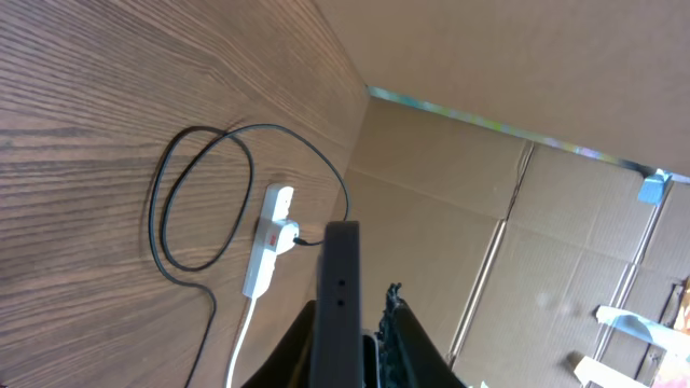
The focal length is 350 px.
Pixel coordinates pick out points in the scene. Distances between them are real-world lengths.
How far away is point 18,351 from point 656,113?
0.798 metres

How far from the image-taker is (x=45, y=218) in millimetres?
254

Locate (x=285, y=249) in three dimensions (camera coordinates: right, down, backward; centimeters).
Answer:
(-10.2, 9.2, -58.7)

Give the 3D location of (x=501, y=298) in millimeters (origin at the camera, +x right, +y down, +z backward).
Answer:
(395, 263, -884)

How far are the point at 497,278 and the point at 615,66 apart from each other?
1.935 feet

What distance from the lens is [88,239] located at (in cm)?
29.3

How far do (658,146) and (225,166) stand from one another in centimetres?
75.3

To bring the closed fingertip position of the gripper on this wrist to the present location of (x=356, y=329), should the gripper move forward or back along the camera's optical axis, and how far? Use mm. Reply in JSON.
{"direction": "back", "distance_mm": 19}

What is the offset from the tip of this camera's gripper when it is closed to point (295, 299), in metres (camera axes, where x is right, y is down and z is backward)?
(-0.130, 0.240, -0.821)

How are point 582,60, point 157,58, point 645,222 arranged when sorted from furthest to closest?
point 645,222
point 582,60
point 157,58

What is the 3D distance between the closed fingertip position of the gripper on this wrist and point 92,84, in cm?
26.9

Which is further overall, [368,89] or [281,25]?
[368,89]

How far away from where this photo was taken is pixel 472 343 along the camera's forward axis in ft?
2.964

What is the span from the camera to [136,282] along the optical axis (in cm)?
36.1

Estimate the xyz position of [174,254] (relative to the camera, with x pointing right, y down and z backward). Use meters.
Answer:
(-0.199, 0.070, -0.403)

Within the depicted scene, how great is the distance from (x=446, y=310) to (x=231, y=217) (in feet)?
2.166

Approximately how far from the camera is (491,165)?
0.887 metres

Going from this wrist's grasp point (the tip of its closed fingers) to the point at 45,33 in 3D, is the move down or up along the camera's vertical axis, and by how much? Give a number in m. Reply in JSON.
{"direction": "up", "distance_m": 0.134}

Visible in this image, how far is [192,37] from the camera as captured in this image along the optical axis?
0.326 m

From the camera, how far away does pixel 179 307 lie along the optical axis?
44.6 centimetres

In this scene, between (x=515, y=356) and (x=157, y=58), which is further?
(x=515, y=356)

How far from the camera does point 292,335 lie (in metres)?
0.070

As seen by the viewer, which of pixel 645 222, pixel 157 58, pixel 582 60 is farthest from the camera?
pixel 645 222

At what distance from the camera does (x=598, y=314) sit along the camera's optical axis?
83.0cm

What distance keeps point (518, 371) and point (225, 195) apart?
0.851 metres

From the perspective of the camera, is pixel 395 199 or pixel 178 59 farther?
pixel 395 199

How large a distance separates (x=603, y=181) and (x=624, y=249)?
167mm
